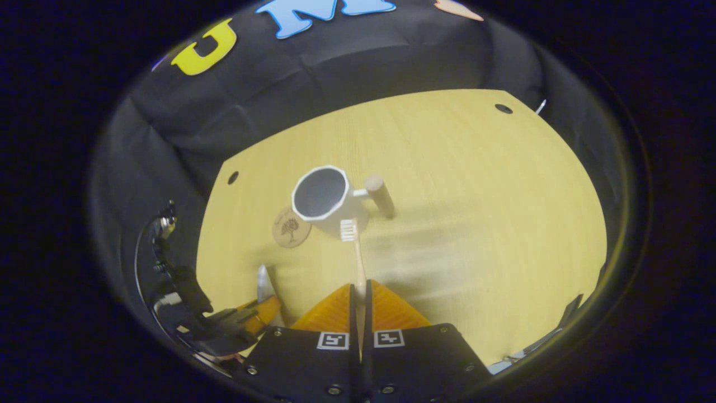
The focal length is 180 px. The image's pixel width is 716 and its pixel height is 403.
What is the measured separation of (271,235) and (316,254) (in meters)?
0.12

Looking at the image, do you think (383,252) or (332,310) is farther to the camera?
(383,252)

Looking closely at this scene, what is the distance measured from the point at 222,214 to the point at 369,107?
561mm

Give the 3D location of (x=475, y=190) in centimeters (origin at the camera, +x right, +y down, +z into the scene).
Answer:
(19.8, -3.0, 25.9)

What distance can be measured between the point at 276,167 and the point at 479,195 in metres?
0.47

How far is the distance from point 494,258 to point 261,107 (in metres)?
0.79

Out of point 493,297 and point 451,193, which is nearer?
point 493,297

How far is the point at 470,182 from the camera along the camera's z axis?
0.883 ft

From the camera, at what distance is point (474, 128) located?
0.32 m

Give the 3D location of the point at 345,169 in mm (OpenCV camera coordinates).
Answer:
(-27, -84, 361)

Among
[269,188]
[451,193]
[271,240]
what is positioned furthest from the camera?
[269,188]

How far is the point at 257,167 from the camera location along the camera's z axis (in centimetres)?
46.6

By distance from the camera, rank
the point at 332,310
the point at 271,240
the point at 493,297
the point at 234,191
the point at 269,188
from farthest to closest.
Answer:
the point at 234,191, the point at 269,188, the point at 271,240, the point at 493,297, the point at 332,310

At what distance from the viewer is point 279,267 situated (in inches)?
11.63

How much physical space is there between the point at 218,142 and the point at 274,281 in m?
0.73

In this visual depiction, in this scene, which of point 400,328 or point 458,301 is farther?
point 458,301

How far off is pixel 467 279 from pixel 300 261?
27.3 centimetres

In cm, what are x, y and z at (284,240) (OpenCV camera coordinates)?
(-14.2, 7.5, 31.5)

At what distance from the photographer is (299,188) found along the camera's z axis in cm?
23.7

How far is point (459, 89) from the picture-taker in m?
0.40

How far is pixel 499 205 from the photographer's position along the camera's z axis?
233 mm

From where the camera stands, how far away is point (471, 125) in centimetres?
32.3

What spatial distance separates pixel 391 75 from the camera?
39.7 centimetres
